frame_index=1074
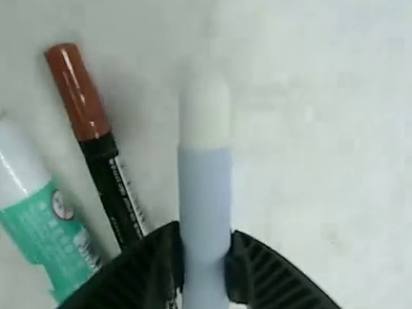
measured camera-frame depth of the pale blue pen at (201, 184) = 4.8 in
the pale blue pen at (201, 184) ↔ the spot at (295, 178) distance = 1.4 in
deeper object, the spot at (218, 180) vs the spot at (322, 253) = the spot at (322, 253)
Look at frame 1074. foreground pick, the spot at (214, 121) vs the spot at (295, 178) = the spot at (214, 121)
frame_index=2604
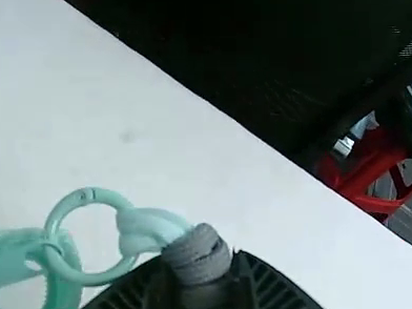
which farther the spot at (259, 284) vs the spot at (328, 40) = the spot at (328, 40)
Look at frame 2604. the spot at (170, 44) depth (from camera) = 30.7 in
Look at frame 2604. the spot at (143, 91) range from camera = 18.6 in
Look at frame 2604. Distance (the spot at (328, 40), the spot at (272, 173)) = 11.0 in
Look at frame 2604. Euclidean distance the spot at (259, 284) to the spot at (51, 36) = 16.2 in
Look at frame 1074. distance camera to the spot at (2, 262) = 6.2 in
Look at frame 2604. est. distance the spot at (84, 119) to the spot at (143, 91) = 2.9 in
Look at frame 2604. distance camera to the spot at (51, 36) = 18.4 in
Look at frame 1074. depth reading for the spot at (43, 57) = 5.5 in
